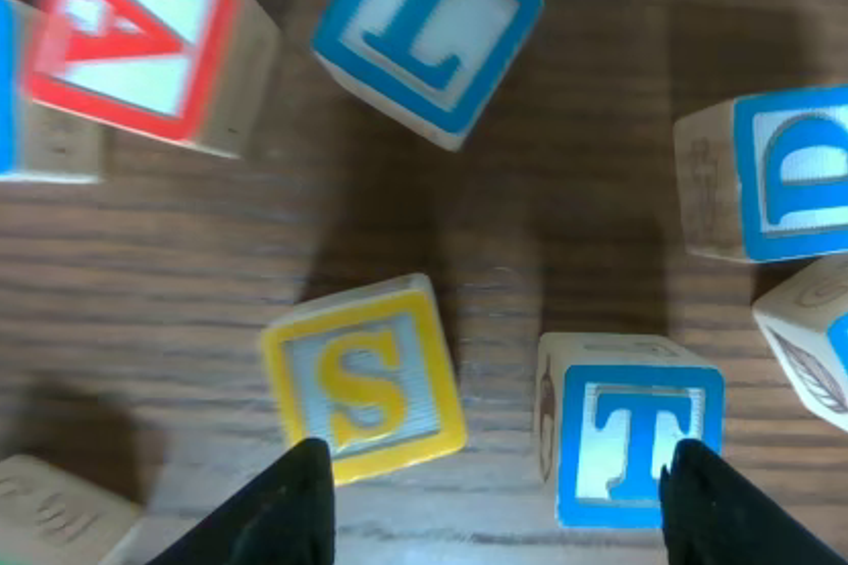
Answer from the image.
Query: Given the gripper's current pointing direction, how far ahead of the fingertips is the yellow-faced wooden cube at (355, 347)? I need it in m. Tell me briefly.
Result: 0.025 m ahead.
Query: Is the yellow-faced wooden cube at (355, 347) leftwards compared to the claw? (Y/N)
Result: Y.
